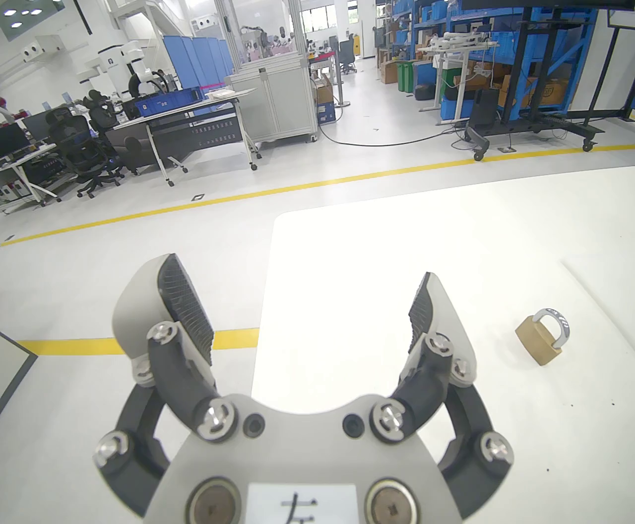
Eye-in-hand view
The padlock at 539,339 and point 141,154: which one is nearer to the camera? Should be the padlock at 539,339.
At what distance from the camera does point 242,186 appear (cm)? Its depth is about 241.6 cm.
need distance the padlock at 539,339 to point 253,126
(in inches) 131.6 in or so.
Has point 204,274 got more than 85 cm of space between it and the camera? Yes.
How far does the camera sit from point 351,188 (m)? Approximately 2.004 m.
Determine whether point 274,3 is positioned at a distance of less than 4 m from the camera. Yes.
